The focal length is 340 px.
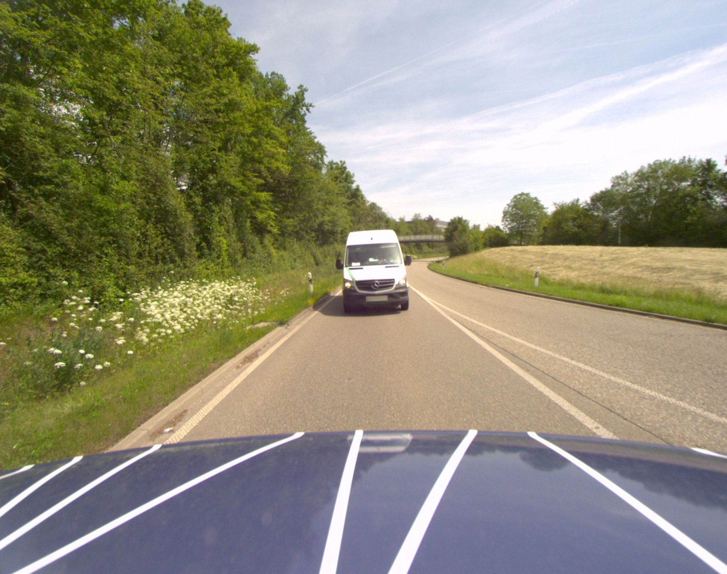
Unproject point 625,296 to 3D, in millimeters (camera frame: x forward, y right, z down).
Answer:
(11266, 8653, 289)

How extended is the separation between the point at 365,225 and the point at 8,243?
198ft

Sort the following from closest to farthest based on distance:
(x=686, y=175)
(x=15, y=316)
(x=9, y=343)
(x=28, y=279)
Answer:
(x=9, y=343) → (x=15, y=316) → (x=28, y=279) → (x=686, y=175)

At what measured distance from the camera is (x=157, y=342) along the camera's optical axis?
23.5ft

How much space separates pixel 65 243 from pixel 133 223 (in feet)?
6.60

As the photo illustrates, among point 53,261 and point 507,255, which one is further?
point 507,255

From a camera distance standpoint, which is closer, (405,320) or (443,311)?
(405,320)

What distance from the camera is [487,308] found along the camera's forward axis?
427 inches

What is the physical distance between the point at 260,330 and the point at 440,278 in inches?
774

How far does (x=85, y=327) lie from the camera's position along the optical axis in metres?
6.24

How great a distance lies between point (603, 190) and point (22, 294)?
7225 centimetres

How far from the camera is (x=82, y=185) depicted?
7.65m

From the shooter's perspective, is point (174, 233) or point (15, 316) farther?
point (174, 233)

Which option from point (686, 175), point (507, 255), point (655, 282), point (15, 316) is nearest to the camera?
point (15, 316)

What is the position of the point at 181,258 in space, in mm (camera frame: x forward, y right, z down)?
(10728, -5859, -923)

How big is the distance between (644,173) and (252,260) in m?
53.4

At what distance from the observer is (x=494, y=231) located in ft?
216

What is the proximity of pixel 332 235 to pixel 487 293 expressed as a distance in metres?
29.1

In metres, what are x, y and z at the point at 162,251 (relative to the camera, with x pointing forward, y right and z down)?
(9.81, -5.94, -1.06)

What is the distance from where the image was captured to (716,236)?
122 feet

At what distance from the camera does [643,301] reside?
10.7m

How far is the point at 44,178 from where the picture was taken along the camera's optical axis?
22.1ft

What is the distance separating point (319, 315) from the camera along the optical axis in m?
10.5
